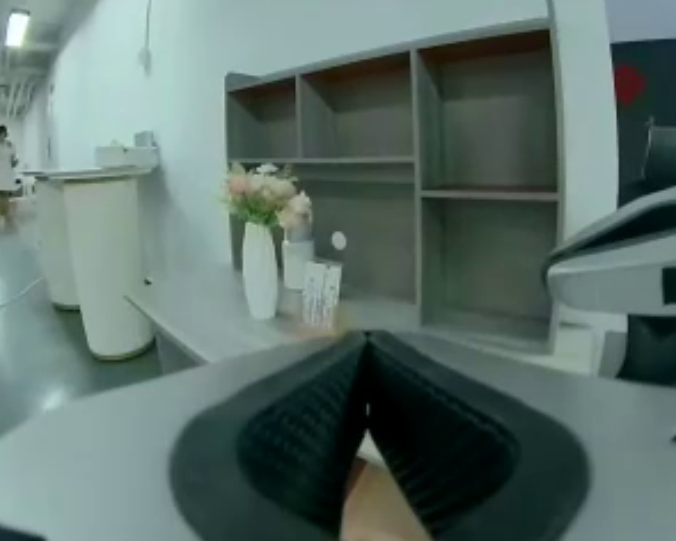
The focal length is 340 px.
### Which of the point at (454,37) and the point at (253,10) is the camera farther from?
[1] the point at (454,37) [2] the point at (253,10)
[2]

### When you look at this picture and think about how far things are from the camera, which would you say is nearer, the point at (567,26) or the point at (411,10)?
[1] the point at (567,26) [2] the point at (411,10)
[1]

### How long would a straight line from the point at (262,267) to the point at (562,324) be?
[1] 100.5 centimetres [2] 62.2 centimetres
[2]

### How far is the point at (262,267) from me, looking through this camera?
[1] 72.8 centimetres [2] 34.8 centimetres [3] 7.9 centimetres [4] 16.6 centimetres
[1]

